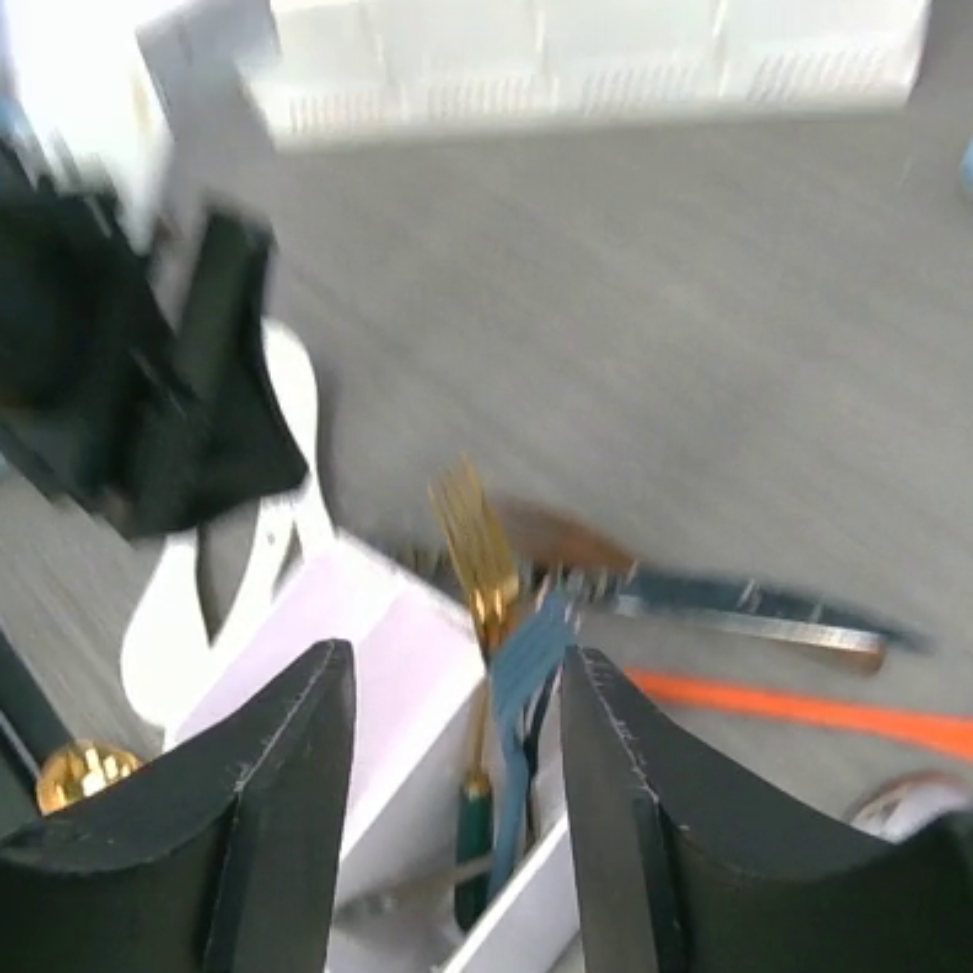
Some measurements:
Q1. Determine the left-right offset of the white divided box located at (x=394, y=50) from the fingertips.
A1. 3.5 cm left.

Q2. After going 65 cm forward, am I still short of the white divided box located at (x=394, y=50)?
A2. Nope.

